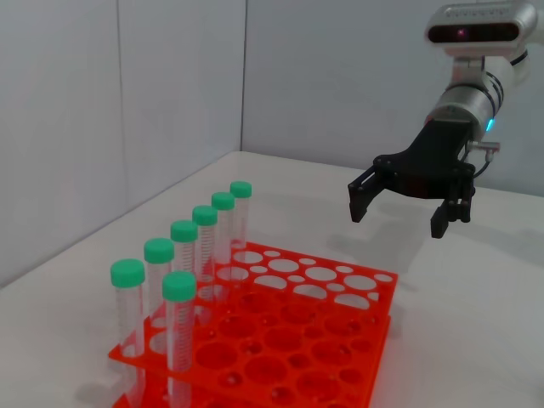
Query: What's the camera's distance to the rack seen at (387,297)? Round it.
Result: Roughly 43 cm from the viewpoint.
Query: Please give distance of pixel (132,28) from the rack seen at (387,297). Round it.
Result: Just about 43 cm.
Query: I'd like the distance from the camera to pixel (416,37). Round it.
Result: Estimated at 84 cm.
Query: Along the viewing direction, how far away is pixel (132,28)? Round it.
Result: I'd estimate 62 cm.
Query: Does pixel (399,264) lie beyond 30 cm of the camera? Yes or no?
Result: Yes.
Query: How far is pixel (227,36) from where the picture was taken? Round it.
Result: Approximately 86 cm.
